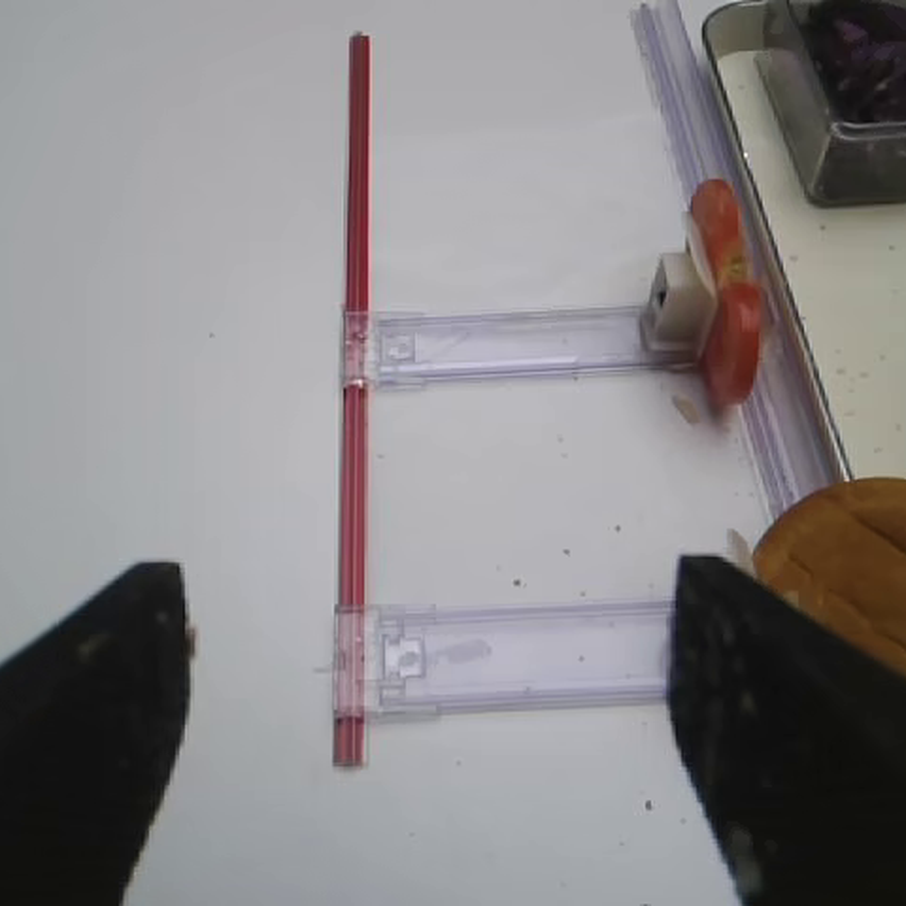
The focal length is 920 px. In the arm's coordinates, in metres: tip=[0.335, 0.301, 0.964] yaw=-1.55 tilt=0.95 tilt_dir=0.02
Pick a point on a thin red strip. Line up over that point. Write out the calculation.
Thin red strip: pixel (352, 727)
Going straight down, the gripper lands at: (429, 858)
Gap right in the picture ≈ -0.026 m
Gap up in the picture ≈ 0.041 m
Picture right, in the arm's axes = (cos(yaw), sin(yaw)) = (cos(-1.55), sin(-1.55)) = (0.021, -1.000)
Picture up, in the arm's axes = (-sin(yaw), cos(yaw)) = (1.000, 0.021)
Move = gap right × picture right + gap up × picture up = -0.026 × (0.021, -1.000) + 0.041 × (1.000, 0.021) = (0.040, 0.027) m
Goal = tip + move = (0.335, 0.301) + (0.040, 0.027) = (0.375, 0.328) m
Length of the move = √(0.040² + 0.027²) = 0.048 m
Lined up already (within 0.02 m)? 0.048 ≥ 0.02, so no
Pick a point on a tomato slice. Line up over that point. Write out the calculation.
Tomato slice: pixel (729, 359)
Going straight down, the gripper lands at: (429, 858)
Gap right in the picture ≈ 0.115 m
Gap up in the picture ≈ 0.162 m
Picture right, in the arm's axes = (cos(yaw), sin(yaw)) = (cos(-1.55), sin(-1.55)) = (0.021, -1.000)
Picture up, in the arm's axes = (-sin(yaw), cos(yaw)) = (1.000, 0.021)
Move = gap right × picture right + gap up × picture up = 0.115 × (0.021, -1.000) + 0.162 × (1.000, 0.021) = (0.164, -0.112) m
Goal = tip + move = (0.335, 0.301) + (0.164, -0.112) = (0.499, 0.189) m
Length of the move = √(0.164² + (-0.112)²) = 0.199 m
Lined up already (within 0.02 m)? 0.199 ≥ 0.02, so no
